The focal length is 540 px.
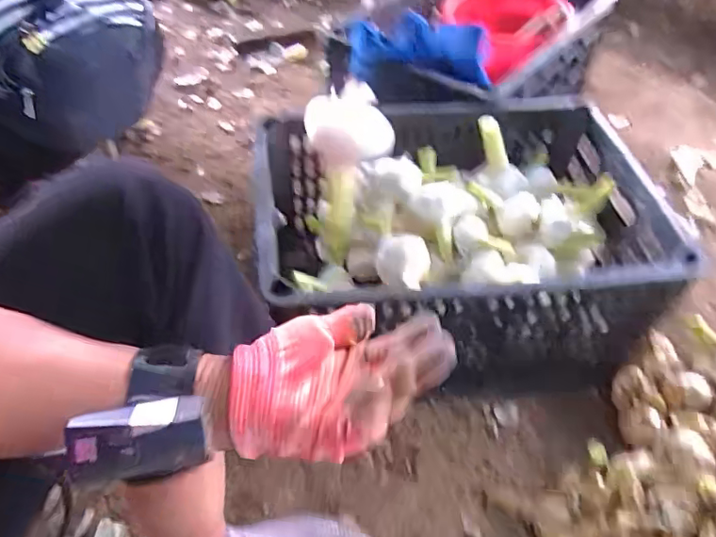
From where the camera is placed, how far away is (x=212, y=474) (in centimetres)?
43.9

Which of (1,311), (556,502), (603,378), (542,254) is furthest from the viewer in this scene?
(603,378)

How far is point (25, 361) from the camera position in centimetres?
28.9

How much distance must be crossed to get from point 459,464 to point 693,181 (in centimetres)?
65.0

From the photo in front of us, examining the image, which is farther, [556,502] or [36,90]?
[36,90]

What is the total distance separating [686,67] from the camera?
123.3 centimetres

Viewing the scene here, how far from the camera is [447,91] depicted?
0.712m

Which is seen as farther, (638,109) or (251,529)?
(638,109)

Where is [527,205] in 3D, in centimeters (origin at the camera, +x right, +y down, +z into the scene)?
(20.1, -7.5, 65.1)

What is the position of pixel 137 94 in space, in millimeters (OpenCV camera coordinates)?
(-328, -258, 793)

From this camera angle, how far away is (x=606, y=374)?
2.269 feet

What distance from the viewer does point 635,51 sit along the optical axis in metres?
1.273

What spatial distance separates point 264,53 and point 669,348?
0.978 m

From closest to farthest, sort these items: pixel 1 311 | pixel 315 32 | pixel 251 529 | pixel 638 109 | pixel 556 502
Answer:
pixel 1 311 < pixel 251 529 < pixel 556 502 < pixel 638 109 < pixel 315 32

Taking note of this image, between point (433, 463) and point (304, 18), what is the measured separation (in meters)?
1.078

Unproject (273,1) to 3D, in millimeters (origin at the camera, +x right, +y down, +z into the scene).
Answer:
(-211, -667, 1345)

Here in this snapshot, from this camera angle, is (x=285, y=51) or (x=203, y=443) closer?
(x=203, y=443)

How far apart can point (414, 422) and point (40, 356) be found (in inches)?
17.75

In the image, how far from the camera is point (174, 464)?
0.853ft

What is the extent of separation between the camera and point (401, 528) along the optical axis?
0.564 meters

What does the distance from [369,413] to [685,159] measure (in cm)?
91.4

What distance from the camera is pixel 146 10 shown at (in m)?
0.856

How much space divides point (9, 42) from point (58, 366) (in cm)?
60.7
